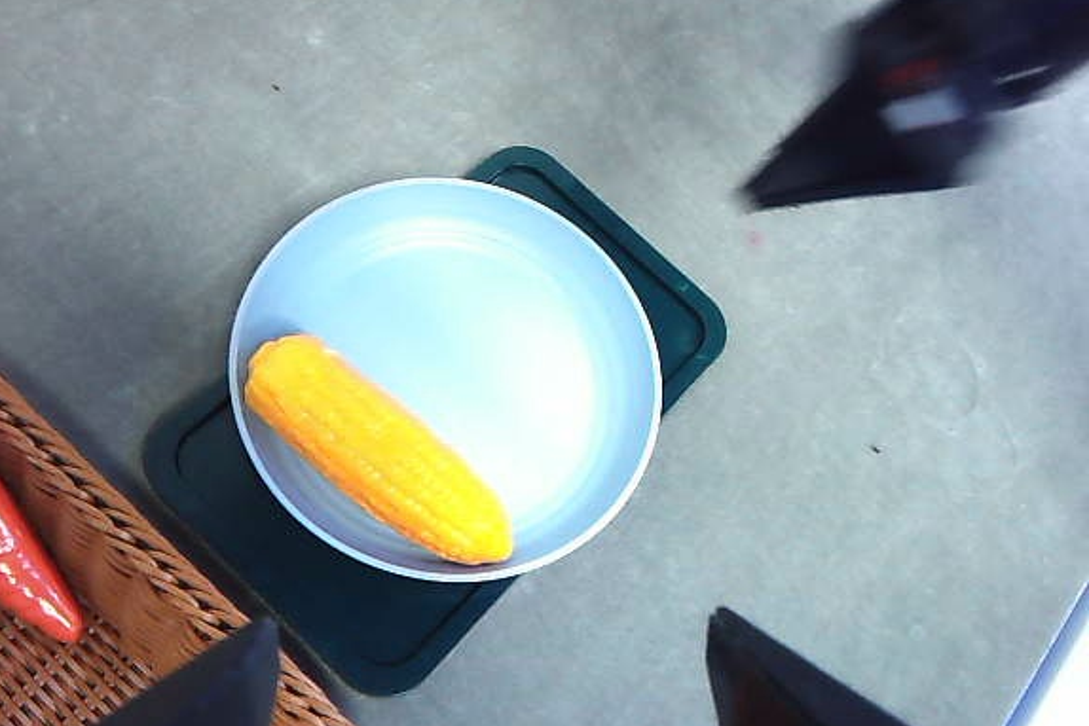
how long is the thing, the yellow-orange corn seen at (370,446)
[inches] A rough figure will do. Approximately 5 in.
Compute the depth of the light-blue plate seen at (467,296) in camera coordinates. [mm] Approximately 442 mm.
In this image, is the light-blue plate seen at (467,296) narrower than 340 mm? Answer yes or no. Yes.
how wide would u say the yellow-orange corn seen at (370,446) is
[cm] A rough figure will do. Approximately 4 cm.
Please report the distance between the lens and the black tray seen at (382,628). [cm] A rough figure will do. Approximately 38 cm.
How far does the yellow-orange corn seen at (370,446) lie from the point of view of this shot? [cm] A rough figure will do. Approximately 36 cm.
